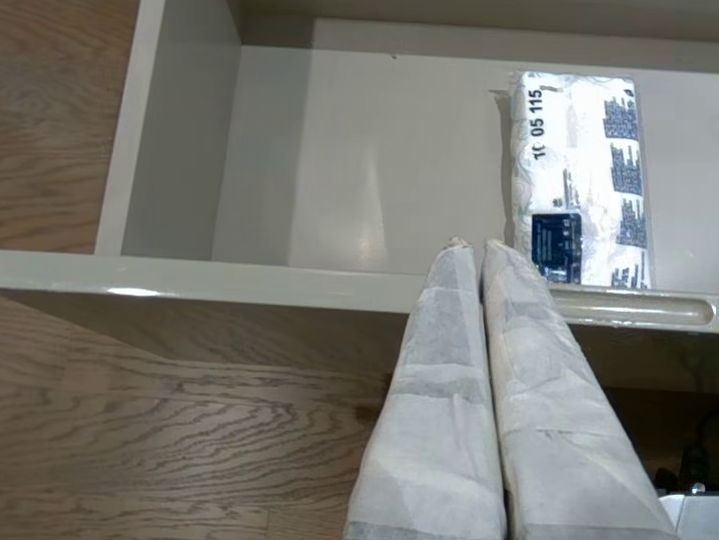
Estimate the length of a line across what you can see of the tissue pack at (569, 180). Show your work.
Real span ≈ 10.1 cm
Endpoints: (511, 182), (643, 178)
Apparent span = sqrt((643 - 511)^2 + (182 - 178)^2) = 132 px
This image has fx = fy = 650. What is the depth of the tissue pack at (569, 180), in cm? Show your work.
Distance = focal length * real span / apparent span = 650 * 10.1 / 132 = 49.7 cm
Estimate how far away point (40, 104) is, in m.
0.990
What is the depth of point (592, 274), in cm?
47.9
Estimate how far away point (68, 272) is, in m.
0.304
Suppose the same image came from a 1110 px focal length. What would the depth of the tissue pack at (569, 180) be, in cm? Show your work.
Distance = focal length * real span / apparent span = 1110 * 10.1 / 132 = 84.9 cm
